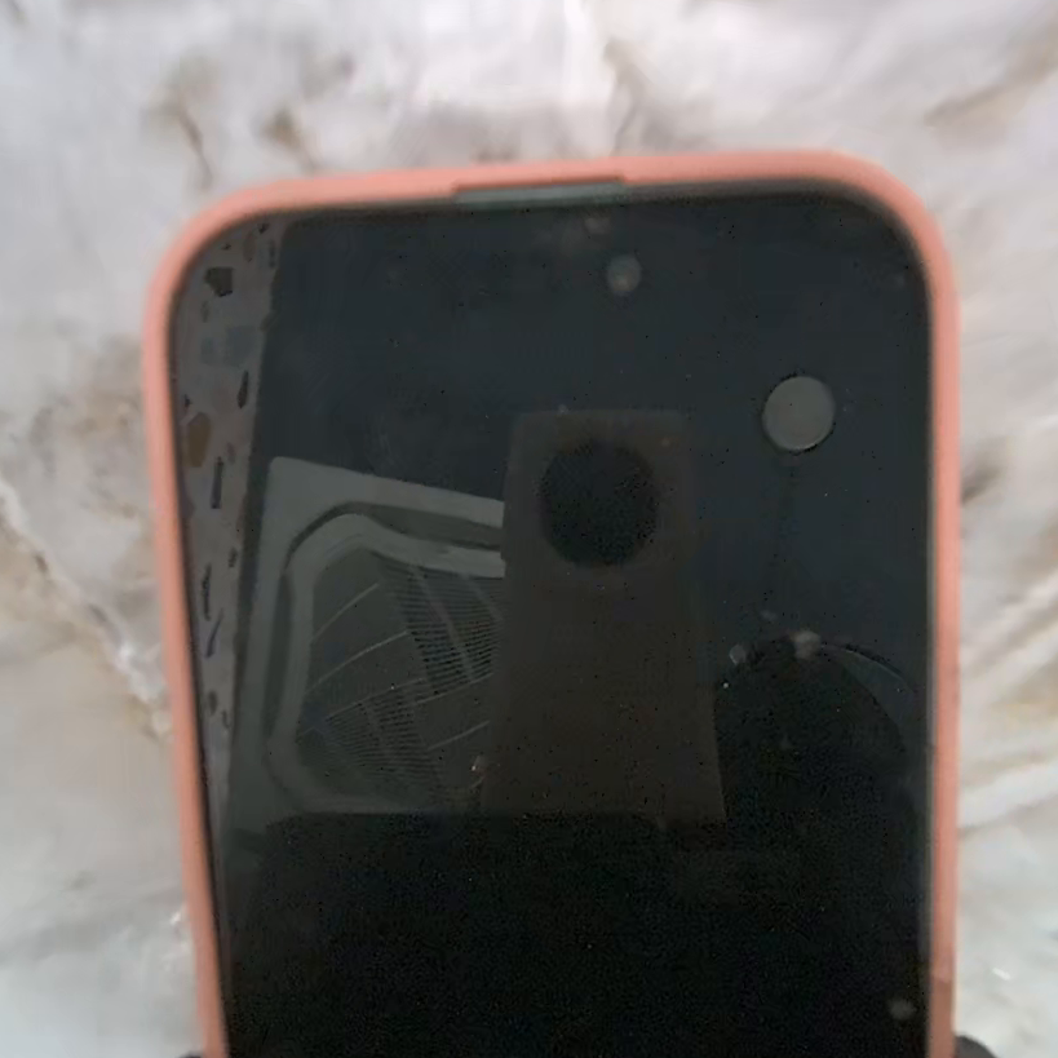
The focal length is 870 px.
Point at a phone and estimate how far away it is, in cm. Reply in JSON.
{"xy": [503, 798], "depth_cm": 8.1}
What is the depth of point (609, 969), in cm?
8.1
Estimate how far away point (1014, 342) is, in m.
0.114
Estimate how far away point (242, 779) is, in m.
0.081
